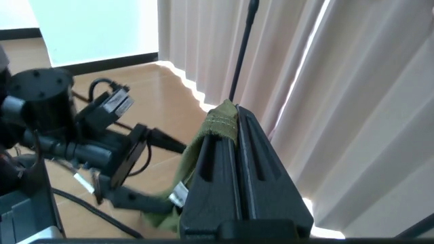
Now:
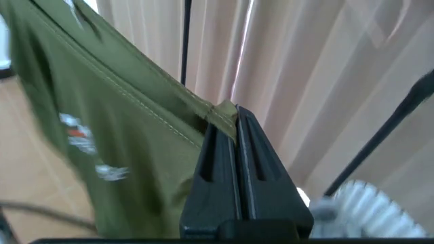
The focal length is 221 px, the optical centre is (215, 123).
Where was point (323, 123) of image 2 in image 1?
[382, 162]
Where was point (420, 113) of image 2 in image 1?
out of view
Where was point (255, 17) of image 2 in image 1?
[319, 42]
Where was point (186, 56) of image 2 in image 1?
[236, 72]
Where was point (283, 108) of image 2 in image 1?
[336, 140]
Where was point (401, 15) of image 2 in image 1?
out of view
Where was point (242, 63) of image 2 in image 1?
[296, 86]
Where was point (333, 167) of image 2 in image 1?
[388, 214]
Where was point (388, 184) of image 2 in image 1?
out of view
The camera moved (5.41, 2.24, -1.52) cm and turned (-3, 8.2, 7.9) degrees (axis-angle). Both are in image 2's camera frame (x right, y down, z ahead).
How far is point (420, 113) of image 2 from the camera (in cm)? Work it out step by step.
In image 1: out of view, so can't triangulate
Depth by eye ~ 60.1 cm
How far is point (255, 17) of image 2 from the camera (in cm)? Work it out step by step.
In image 1: (319, 42)
Lens distortion: small
Without the rotation = (319, 42) rotated by (3, -8.2, -7.9) degrees = (272, 22)
Parallax in x = 272 - 255 = 17 px
Pixels from centre = 272 - 215 = 57 px
Depth = (focal length * move right - pixels from centre * move ahead) / parallax = (221 * 5.41 - 57 * (-1.52)) / 17 = (1195.61 - (-86.64)) / 17 = 1282.25 / 17 = 75.4 cm
